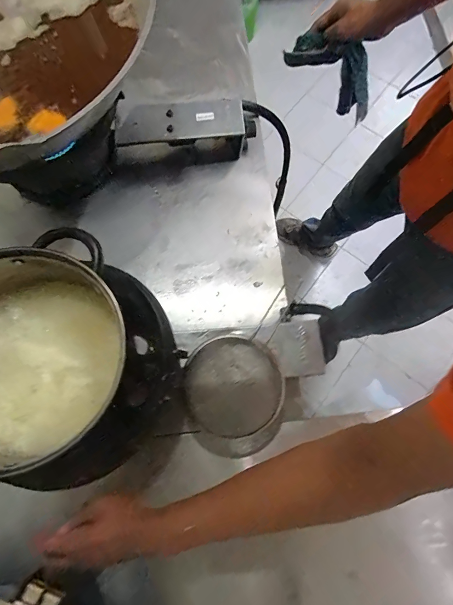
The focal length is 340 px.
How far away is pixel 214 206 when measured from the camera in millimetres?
696

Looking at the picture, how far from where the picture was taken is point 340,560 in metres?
0.55

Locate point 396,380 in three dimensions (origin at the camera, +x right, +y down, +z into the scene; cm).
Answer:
(64.0, 29.4, 128.9)

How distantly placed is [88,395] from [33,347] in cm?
9.4

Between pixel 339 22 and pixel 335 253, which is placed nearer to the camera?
pixel 339 22

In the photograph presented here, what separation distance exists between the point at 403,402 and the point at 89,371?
117.4cm

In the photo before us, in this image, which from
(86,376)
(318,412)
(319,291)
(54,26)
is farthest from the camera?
(319,291)

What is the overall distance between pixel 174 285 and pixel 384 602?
0.60m

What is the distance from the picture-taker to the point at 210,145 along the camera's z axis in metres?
0.67

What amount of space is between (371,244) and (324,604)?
118.5 cm

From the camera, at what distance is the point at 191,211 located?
700mm

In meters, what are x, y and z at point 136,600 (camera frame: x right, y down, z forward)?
(-0.132, 0.437, 0.503)

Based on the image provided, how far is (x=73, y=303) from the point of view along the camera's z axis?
456 mm

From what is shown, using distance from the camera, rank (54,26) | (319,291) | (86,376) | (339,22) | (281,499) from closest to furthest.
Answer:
(281,499)
(86,376)
(54,26)
(339,22)
(319,291)

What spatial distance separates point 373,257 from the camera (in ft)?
4.51

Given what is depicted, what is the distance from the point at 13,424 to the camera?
411mm

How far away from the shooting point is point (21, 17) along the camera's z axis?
493 mm

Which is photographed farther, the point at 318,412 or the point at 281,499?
the point at 318,412

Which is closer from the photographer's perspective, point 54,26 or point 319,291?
point 54,26

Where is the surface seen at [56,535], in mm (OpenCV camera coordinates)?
(-205, 280, 413)

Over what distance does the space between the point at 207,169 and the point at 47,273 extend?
0.40m

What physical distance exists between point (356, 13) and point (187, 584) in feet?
3.22

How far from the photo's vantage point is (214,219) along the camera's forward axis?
0.68 metres
